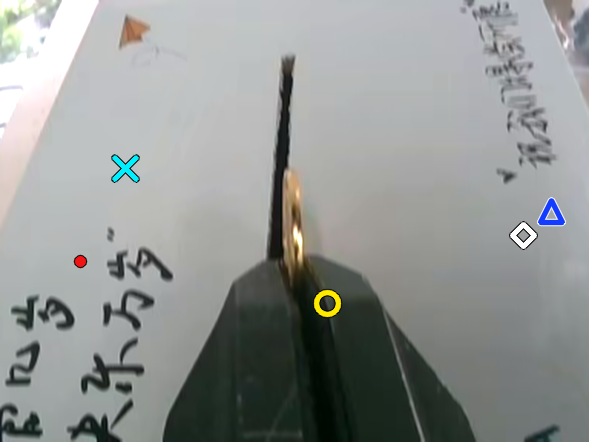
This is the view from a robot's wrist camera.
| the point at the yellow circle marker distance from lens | 0.081 m. |
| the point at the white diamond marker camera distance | 0.106 m. |
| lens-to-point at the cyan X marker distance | 0.129 m. |
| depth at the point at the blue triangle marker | 0.109 m. |
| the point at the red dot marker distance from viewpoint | 0.113 m. |
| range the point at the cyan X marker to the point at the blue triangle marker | 0.084 m. |
